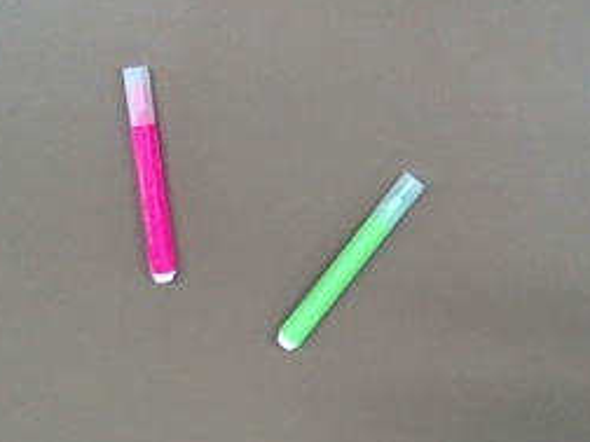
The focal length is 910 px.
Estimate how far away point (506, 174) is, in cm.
55.9
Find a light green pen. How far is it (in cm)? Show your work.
Pixel: (406, 192)
Edge pixels: (284, 345), (416, 178)
Size in pixels = sqrt((416 - 284)^2 + (345 - 178)^2) = 213 px
True size: about 13.1 cm
Depth = focal length * true size / size in pixels = 910 * 13.1 / 213 = 56.0 cm
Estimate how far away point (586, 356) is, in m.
0.572
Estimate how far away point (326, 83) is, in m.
0.553
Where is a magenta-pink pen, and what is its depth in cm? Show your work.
Pixel: (134, 78)
Edge pixels: (134, 66), (165, 281)
Size in pixels = sqrt((165 - 134)^2 + (281 - 66)^2) = 217 px
True size: about 13.2 cm
Depth = focal length * true size / size in pixels = 910 * 13.2 / 217 = 55.4 cm
